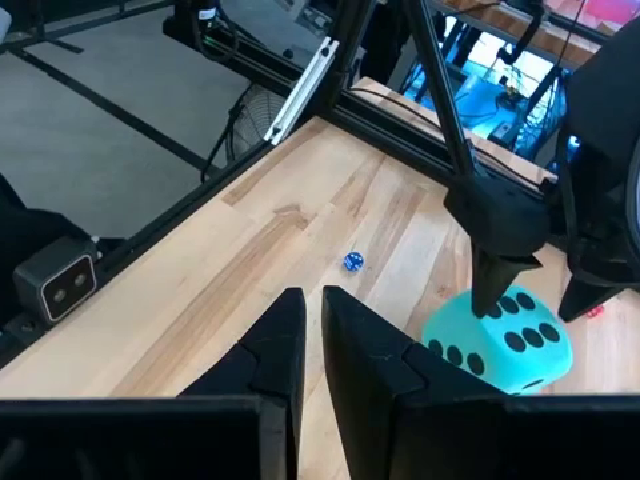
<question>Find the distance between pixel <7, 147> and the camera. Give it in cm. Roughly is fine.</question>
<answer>150</answer>
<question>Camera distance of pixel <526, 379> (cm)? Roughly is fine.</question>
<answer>33</answer>
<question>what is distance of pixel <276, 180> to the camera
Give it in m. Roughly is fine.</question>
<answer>0.50</answer>
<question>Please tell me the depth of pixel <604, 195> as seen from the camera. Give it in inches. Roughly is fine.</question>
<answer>10</answer>
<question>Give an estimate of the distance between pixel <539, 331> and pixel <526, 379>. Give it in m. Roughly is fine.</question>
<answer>0.04</answer>
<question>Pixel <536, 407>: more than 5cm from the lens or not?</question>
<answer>nope</answer>
